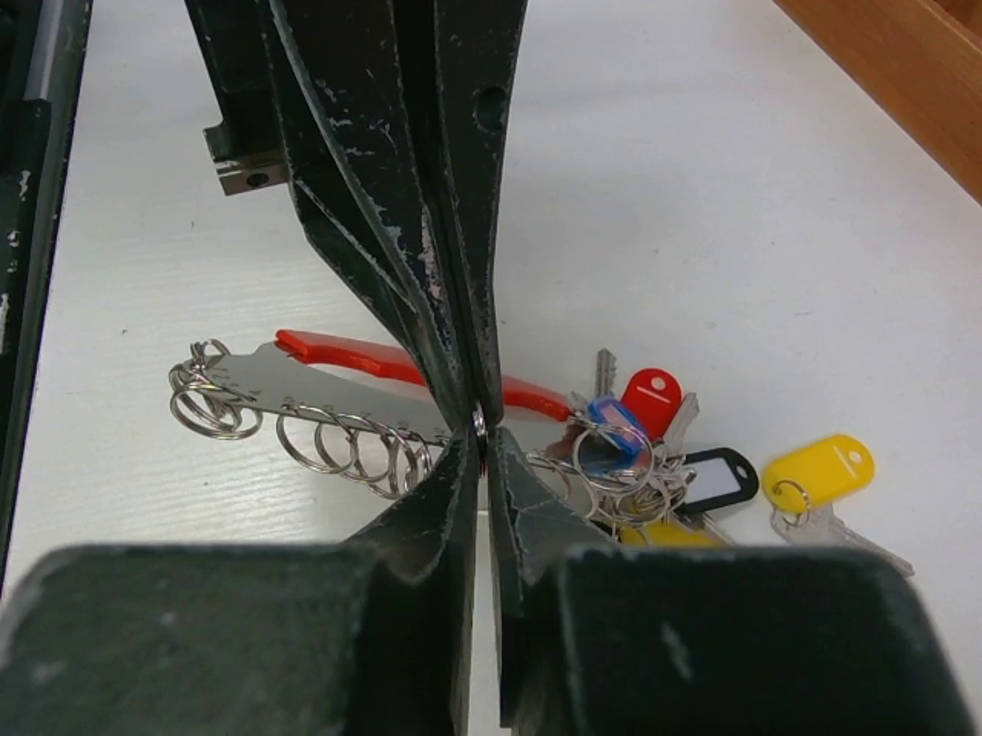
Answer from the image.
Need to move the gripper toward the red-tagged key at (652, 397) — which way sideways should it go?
right
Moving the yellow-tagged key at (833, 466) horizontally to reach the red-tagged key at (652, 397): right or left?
left
